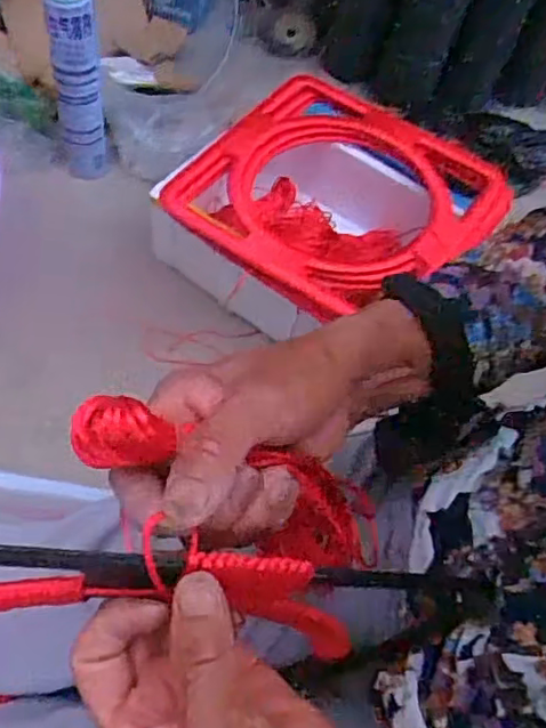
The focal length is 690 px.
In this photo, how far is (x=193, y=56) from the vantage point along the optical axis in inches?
48.22

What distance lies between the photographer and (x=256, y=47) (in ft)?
4.124

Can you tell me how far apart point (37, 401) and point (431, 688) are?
25.52 inches

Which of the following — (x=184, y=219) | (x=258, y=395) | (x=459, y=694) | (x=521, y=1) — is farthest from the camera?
(x=521, y=1)

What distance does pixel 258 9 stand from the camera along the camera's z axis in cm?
123.8

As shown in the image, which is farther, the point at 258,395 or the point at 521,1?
the point at 521,1

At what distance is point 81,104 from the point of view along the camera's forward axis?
0.967 metres

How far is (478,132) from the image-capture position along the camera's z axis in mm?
1166

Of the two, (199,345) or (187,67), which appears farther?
(187,67)

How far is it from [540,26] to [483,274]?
3.252 feet

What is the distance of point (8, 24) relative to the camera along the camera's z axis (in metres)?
1.162

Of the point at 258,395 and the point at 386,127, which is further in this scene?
the point at 386,127

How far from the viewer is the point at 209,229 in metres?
0.820

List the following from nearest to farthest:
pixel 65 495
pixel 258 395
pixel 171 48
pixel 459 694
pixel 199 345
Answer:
pixel 258 395 → pixel 459 694 → pixel 65 495 → pixel 199 345 → pixel 171 48

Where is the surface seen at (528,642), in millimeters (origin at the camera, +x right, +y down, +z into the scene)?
(106, 116, 302)

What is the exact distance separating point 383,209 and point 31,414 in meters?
0.602

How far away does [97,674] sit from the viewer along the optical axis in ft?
0.908

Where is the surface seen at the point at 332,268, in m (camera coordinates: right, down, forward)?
(0.069, -0.112, 0.804)

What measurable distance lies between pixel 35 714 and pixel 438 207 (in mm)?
721

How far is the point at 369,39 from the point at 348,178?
38.4 cm

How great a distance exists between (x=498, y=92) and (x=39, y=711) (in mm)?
1215

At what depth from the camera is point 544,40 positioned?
117.7cm

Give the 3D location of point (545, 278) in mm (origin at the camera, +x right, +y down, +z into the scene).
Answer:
(151, -48, 392)
